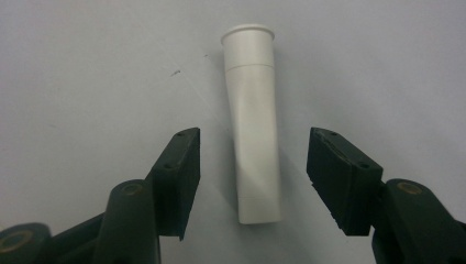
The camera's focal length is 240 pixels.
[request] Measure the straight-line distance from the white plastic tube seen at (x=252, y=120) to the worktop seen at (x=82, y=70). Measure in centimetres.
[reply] 9.7 cm
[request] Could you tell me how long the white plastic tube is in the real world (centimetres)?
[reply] 9.3 cm
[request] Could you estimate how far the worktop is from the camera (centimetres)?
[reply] 13.0 cm
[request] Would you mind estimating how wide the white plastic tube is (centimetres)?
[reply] 2.0 cm
